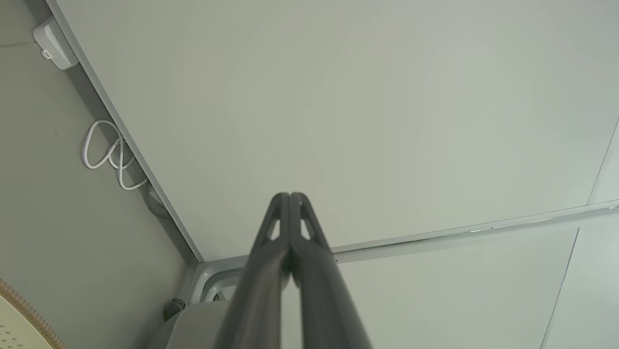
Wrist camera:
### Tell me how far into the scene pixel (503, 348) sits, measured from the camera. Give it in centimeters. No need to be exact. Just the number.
118

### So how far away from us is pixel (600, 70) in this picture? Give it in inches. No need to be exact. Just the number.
25

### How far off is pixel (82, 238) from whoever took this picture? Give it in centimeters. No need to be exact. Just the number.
59

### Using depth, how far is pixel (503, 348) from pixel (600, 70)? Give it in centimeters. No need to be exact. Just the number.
109

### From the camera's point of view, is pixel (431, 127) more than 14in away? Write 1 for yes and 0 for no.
1

